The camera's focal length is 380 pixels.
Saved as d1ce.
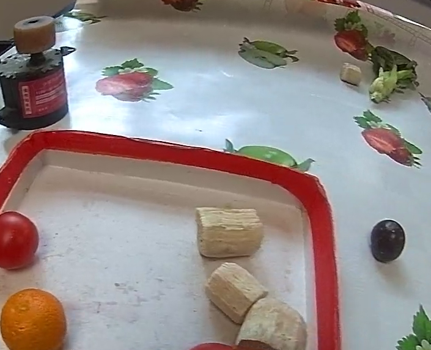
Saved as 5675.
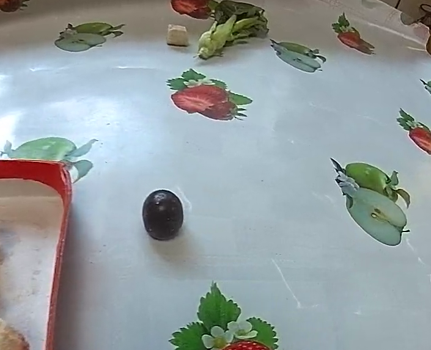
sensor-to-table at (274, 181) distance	0.28 metres
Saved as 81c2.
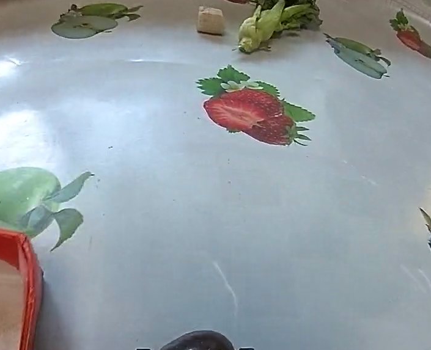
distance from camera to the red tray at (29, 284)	0.11 metres
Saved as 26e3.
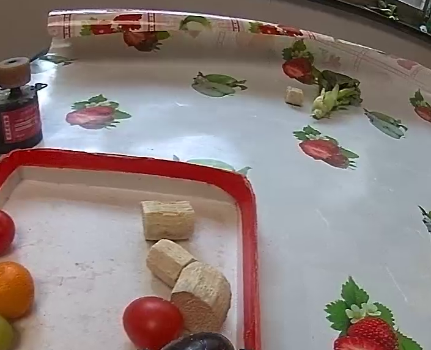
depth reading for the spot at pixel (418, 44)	1.27 metres
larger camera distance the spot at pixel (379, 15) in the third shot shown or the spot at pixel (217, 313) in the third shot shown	the spot at pixel (379, 15) in the third shot shown
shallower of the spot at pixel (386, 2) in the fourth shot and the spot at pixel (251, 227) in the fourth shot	the spot at pixel (251, 227) in the fourth shot
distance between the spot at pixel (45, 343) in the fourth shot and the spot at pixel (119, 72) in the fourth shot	0.44 metres
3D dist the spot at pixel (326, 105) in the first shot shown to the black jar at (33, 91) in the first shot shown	0.29 metres
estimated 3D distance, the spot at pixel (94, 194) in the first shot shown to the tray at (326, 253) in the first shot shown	0.15 metres
